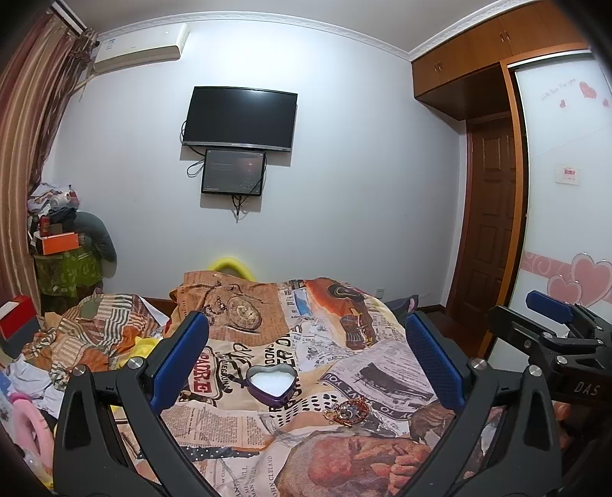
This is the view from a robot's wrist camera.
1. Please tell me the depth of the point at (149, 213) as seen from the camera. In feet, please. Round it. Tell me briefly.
Depth: 4 feet.
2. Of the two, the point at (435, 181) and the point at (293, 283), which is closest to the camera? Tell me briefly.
The nearer one is the point at (293, 283).
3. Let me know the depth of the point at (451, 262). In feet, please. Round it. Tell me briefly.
It's about 7 feet away.
